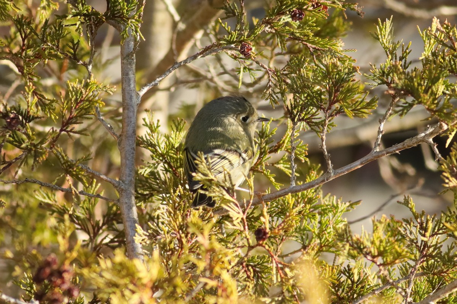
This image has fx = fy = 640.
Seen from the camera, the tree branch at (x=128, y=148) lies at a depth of 37.1 cm.
